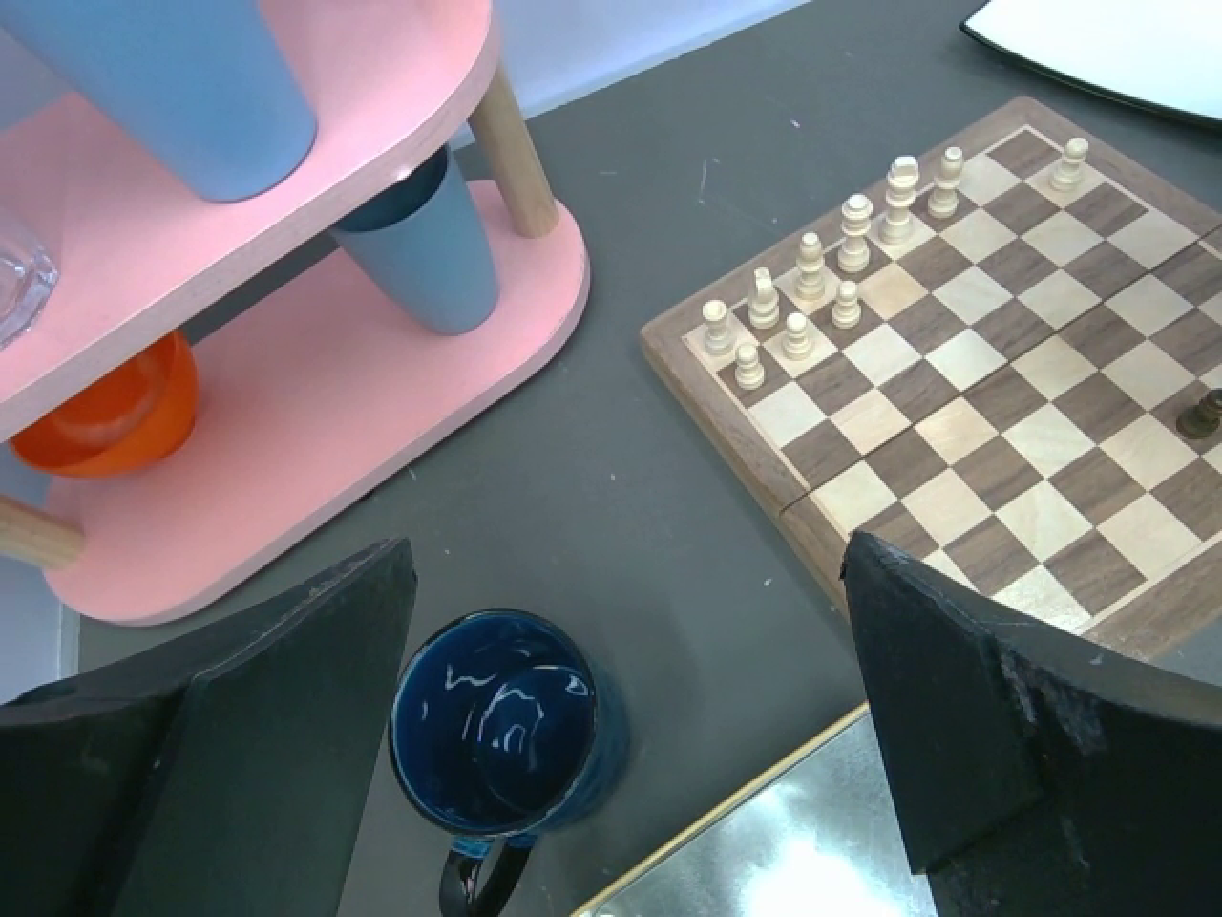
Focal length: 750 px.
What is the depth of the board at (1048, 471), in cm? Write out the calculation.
True size ≈ 29.3 cm
Edge pixels: (873, 188), (1158, 650)
Apparent size = sqrt((1158 - 873)^2 + (650 - 188)^2) = 543 px
Distance = focal length * true size / apparent size = 750 * 29.3 / 543 = 40.5 cm
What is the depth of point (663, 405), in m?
0.44
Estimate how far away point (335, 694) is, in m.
0.11
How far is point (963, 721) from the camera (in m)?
0.10
